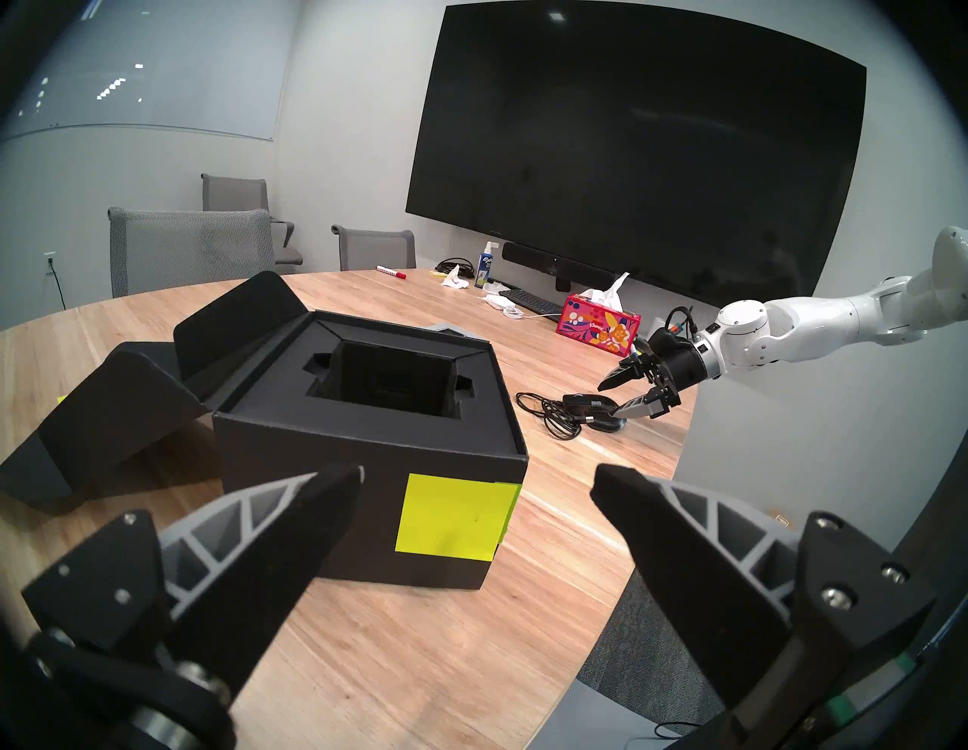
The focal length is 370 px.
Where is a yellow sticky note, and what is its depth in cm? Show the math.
Pixel: (450, 512)
Edge pixels: (401, 511), (507, 523)
Size in the image = sqrt((507 - 401)^2 + (523 - 511)^2) = 107 px
Physical size ≈ 7.9 cm
Depth = focal length * physical size / size in the image = 370 * 7.9 / 107 = 27.3 cm
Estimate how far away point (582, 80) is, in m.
1.178
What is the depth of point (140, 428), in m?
0.210
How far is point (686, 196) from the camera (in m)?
1.125
